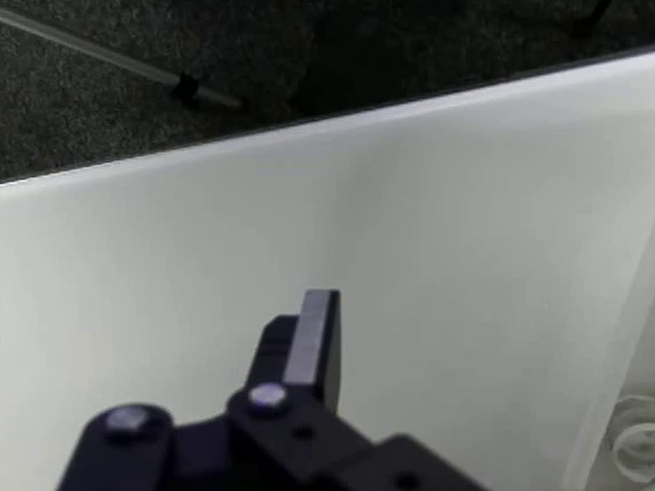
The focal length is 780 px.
Work out how far the spot at pixel (519,324) is from the camera's viewpoint. -> About 227 mm
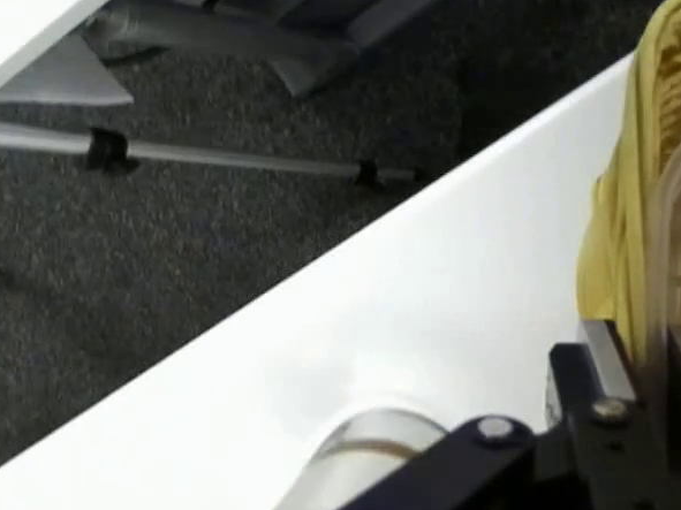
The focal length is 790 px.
Work out how far the spot at pixel (35,84) is from the camera's viewpoint. -> About 644 mm
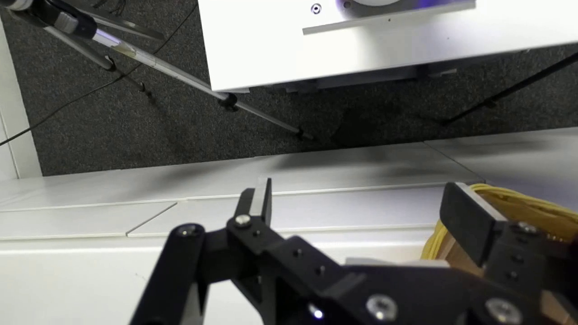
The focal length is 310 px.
Work out how far the basket at (519,203) is from the camera's viewpoint. -> About 267 mm
